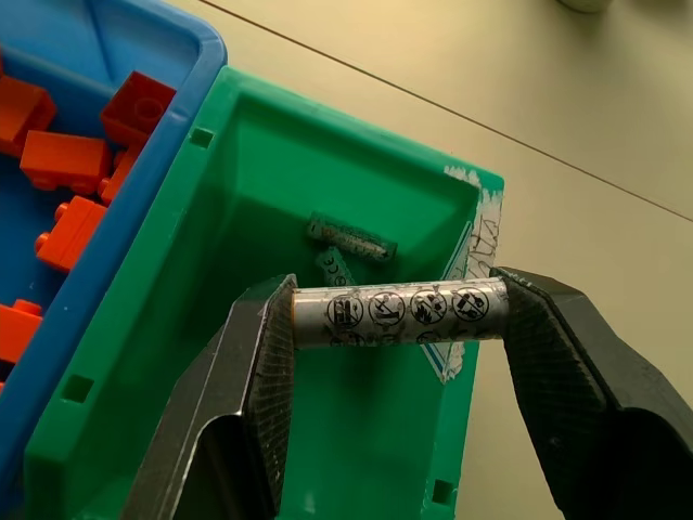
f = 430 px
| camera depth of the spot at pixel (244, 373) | 6.4 centimetres |
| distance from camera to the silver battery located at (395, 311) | 9.6 centimetres |
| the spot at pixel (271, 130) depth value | 16.2 centimetres |
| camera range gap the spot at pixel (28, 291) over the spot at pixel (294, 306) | 7.2 centimetres |
